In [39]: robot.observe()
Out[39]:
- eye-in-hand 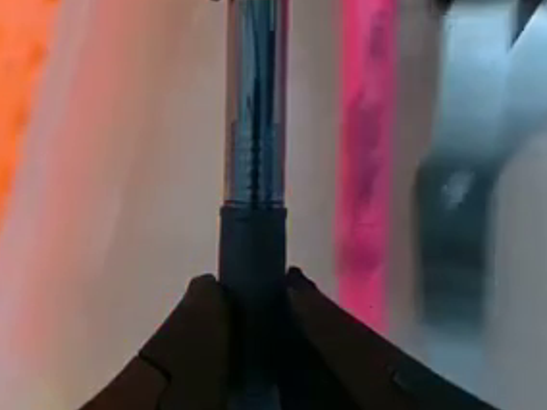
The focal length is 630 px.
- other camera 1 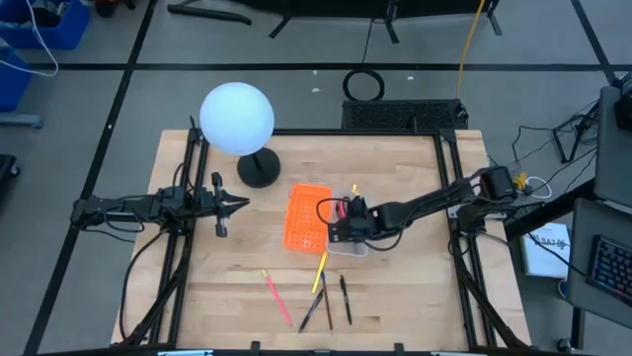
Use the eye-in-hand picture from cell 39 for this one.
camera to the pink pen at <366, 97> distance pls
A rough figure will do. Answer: 11 cm
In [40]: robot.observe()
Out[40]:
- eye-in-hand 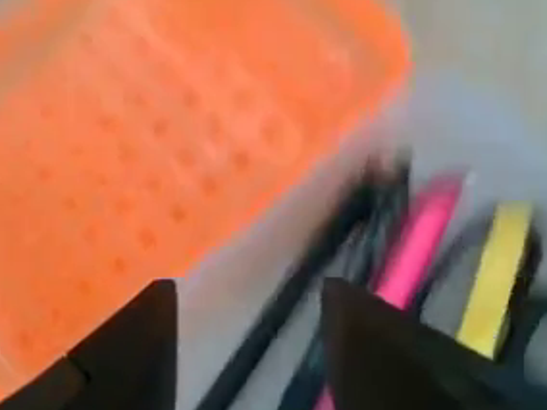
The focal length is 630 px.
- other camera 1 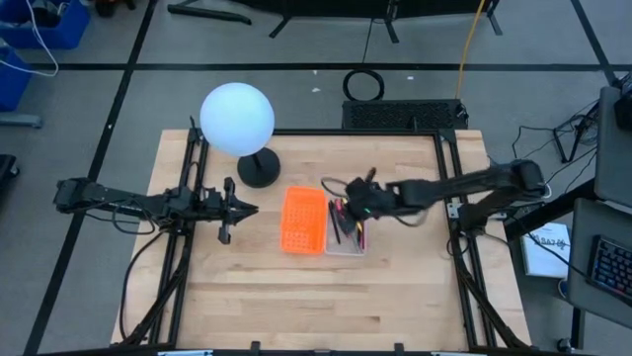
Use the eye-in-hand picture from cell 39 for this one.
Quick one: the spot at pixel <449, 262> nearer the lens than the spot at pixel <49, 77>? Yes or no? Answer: Yes
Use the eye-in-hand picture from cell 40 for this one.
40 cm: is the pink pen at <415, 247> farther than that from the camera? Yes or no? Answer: No
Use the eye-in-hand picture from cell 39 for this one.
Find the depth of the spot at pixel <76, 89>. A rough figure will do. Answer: 15 cm
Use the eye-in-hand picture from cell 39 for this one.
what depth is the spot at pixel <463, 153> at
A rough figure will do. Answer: 12 cm
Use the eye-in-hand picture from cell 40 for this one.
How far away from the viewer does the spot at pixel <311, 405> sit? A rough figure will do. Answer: 21 cm
